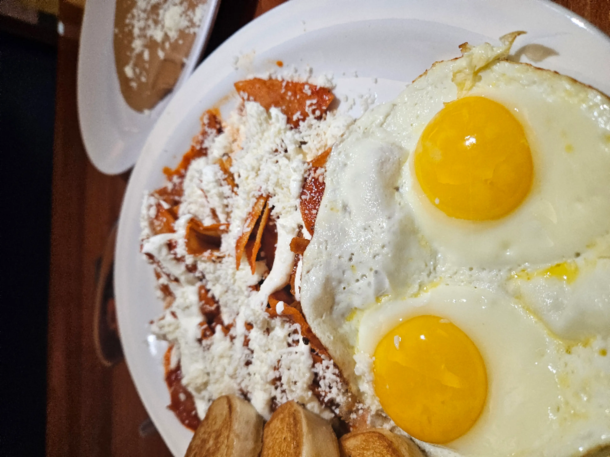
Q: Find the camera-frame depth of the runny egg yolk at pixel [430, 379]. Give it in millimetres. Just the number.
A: 167
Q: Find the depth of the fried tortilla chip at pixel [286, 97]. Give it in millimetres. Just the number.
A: 224
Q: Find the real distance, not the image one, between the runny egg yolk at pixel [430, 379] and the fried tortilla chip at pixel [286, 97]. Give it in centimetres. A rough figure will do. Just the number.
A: 13
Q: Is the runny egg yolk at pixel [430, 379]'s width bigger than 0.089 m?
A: no
